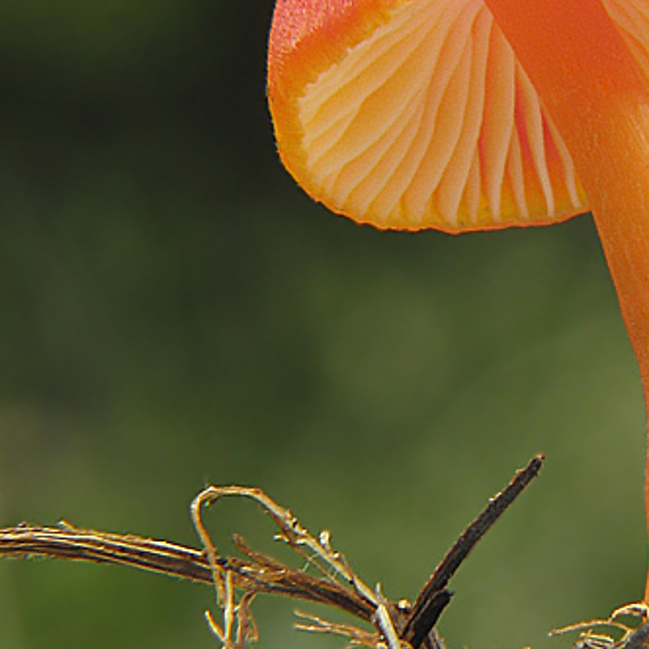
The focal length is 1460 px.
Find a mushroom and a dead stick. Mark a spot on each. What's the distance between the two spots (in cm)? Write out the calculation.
Mushroom: at (562, 112), depth ≈ 7.8 cm
Dead stick: at (458, 556), depth ≈ 6.7 cm
Gap across the image ≈ 2.2 cm
Depth gap = 7.8 - 6.7 = 1.1 cm
Distance = √(gap across the image² + depth gap²) = √(2.2² + 1.1²) = 2.5 cm
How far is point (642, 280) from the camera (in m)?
0.076
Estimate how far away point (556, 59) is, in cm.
7.8
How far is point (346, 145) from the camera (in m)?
0.089
